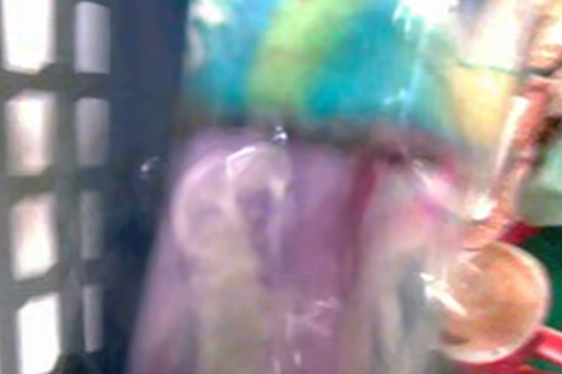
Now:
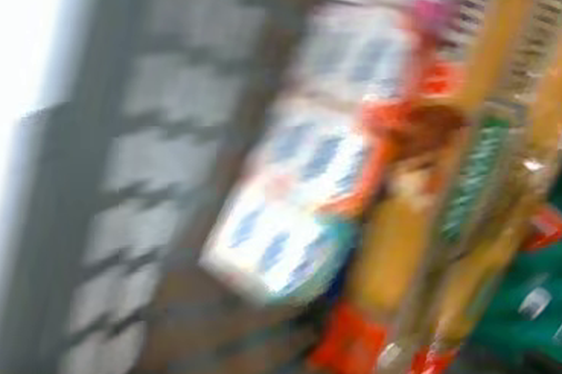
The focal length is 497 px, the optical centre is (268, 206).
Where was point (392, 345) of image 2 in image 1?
out of view
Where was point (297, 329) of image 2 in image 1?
out of view
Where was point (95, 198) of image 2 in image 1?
out of view
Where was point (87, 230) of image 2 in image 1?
out of view
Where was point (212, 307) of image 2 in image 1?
out of view
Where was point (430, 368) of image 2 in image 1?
out of view
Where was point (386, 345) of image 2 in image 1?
out of view
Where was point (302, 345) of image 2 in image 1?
out of view
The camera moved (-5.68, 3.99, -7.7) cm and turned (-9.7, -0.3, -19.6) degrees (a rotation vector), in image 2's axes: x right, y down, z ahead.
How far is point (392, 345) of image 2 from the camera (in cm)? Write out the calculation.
Same point in image 1: out of view, so can't triangulate
Depth by eye ~ 28.1 cm
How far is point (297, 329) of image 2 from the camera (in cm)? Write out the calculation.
Same point in image 1: out of view, so can't triangulate
Depth by eye ~ 36.5 cm
